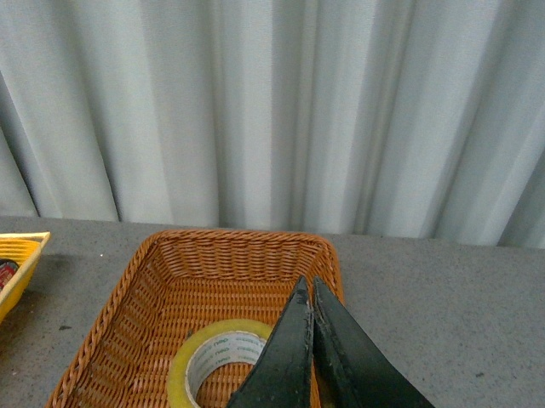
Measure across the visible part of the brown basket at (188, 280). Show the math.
Real span ~ 29.1 cm
Edges: (60, 380), (303, 234)
Span in the image = sqrt((303 - 60)**2 + (380 - 234)**2) = 283 px
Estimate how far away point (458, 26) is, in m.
0.405
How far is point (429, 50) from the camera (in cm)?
43.6
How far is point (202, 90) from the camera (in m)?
0.450
